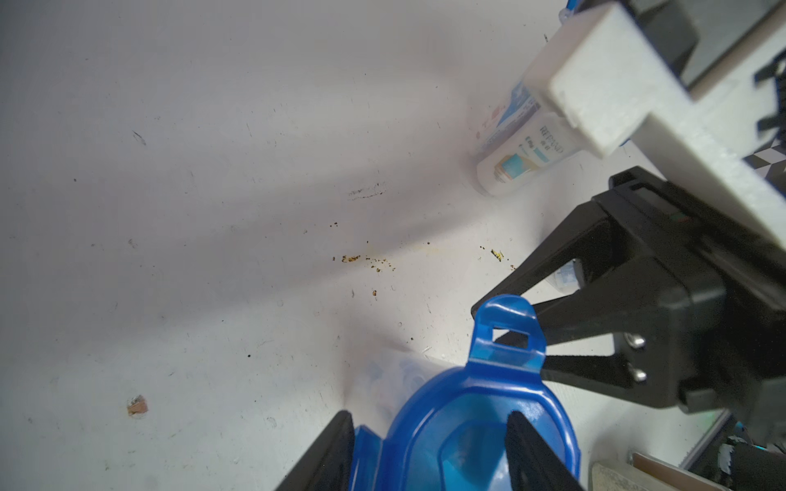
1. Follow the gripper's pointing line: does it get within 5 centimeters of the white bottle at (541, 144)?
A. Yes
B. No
B.
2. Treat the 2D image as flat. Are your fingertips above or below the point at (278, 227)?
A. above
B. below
B.
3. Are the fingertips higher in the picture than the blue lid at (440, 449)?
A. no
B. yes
B.
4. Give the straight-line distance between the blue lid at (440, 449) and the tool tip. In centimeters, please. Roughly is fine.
1 centimeter.
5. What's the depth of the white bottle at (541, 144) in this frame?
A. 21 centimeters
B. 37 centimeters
A.
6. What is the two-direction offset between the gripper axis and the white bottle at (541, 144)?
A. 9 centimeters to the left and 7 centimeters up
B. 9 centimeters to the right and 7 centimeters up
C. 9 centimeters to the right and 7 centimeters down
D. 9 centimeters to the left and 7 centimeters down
B.
